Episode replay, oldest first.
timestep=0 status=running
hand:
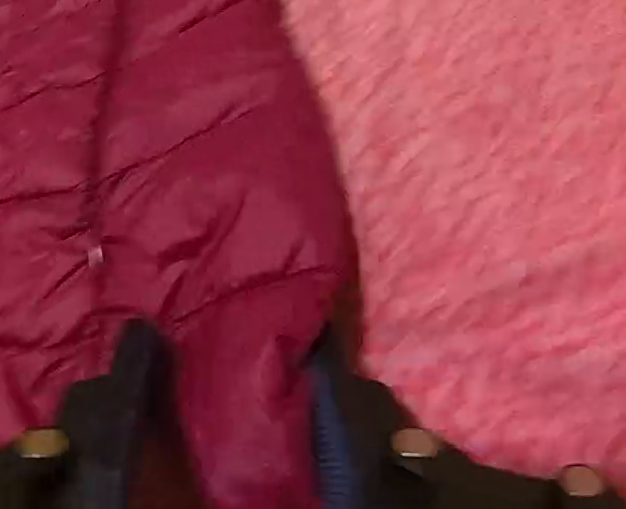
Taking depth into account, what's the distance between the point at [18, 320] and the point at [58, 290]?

16 mm

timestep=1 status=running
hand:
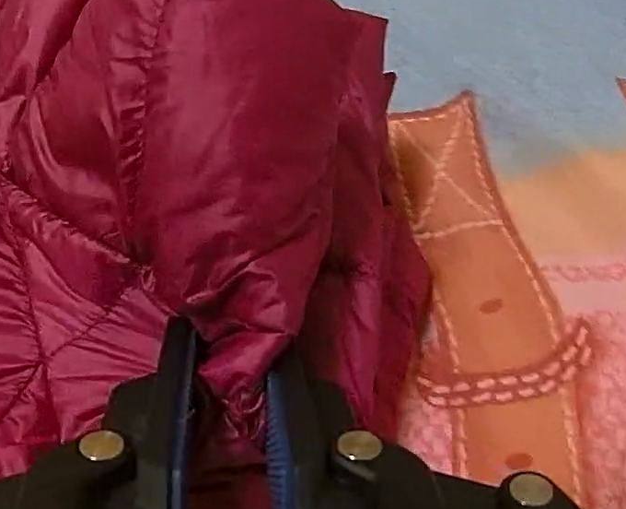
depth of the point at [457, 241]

211 mm

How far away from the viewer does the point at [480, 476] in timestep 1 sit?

161 mm

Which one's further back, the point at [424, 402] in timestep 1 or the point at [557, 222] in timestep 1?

the point at [557, 222] in timestep 1

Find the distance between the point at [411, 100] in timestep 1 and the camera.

259 mm

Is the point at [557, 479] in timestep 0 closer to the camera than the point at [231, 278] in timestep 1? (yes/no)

yes

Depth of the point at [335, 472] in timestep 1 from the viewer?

81 mm

